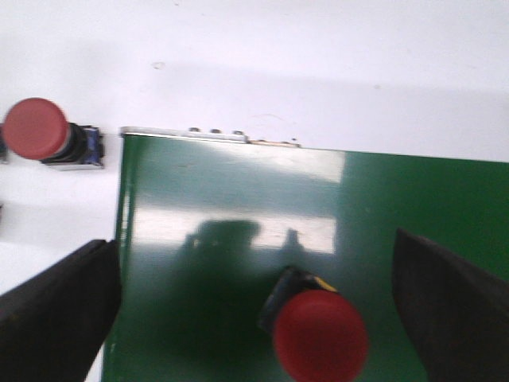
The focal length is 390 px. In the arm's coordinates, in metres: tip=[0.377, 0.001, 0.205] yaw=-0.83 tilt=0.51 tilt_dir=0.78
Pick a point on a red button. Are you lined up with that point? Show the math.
Red button: pixel (36, 126)
Going straight down, the gripper lands at: (252, 259)
Offset right in the image ~ -0.131 m
Offset up in the image ~ 0.075 m
Image right, in the arm's axes = (cos(yaw), sin(yaw)) = (cos(-0.83), sin(-0.83)) = (0.675, -0.738)
Image up, in the arm's axes = (-sin(yaw), cos(yaw)) = (0.738, 0.675)
Move = offset right * image right + offset up * image up = -0.131 * (0.675, -0.738) + 0.075 * (0.738, 0.675) = (-0.033, 0.147) m
Goal = tip + move = (0.377, 0.001) + (-0.033, 0.147) = (0.344, 0.148) m
Length of the move = sqrt((-0.033)**2 + 0.147**2) = 0.151 m
Lined up (within 0.02 m)? 0.151 >= 0.02, so no
